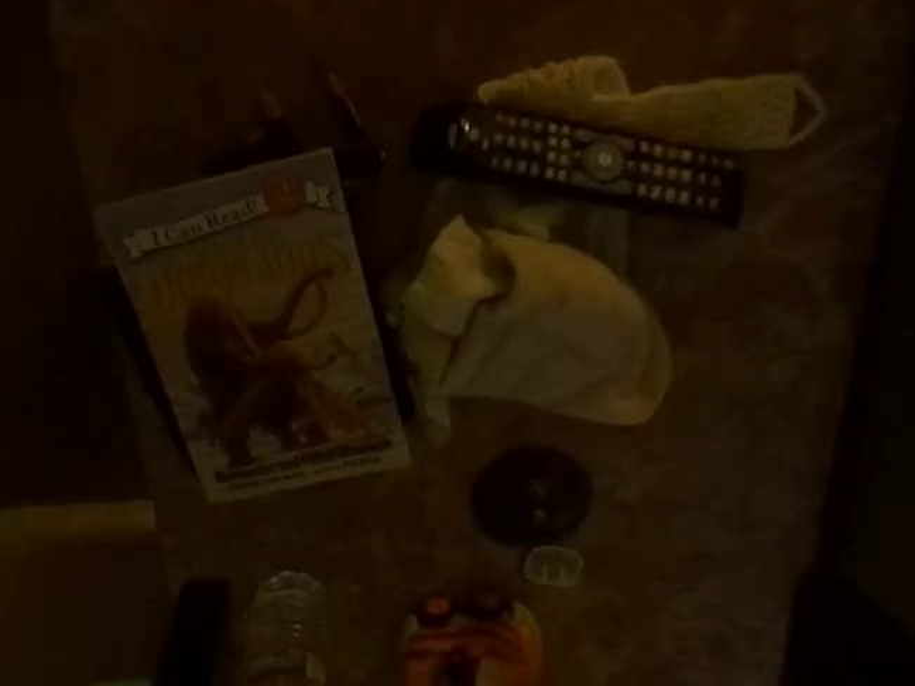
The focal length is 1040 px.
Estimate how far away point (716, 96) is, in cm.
64.4
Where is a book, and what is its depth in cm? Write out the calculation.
Position in the image: (259, 316)
Endpoints: (211, 177), (291, 489)
Apparent size = √((291 - 211)² + (489 - 177)²) = 322 px
Actual size ≈ 22.6 cm
Distance from the camera = focal length · actual size / apparent size = 1040 · 22.6 / 322 = 73.0 cm
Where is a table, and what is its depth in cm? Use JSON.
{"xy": [684, 527], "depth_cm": 82.8}
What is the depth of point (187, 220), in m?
0.65
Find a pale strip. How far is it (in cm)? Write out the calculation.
Position in the image: (725, 113)
Endpoints: (480, 86), (823, 117)
Apparent size = √((823 - 480)² + (117 - 86)²) = 344 px
Actual size ≈ 21.9 cm
Distance from the camera = focal length · actual size / apparent size = 1040 · 21.9 / 344 = 66.2 cm
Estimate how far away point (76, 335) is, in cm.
134.3
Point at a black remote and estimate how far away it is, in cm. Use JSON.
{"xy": [610, 161], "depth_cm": 63.9}
